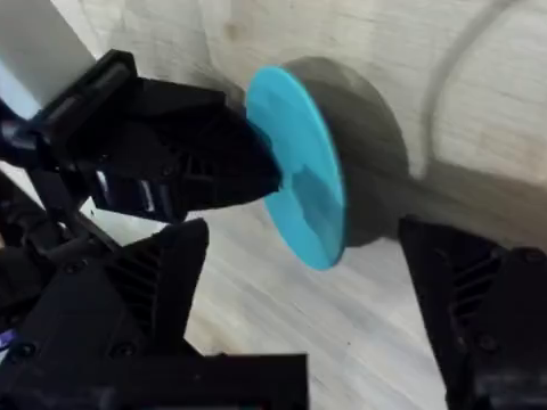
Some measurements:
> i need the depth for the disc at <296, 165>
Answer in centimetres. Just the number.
23.0
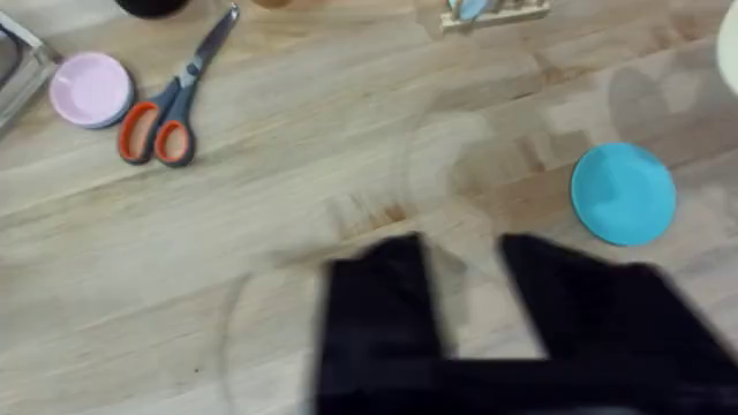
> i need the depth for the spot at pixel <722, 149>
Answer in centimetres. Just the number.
47.9
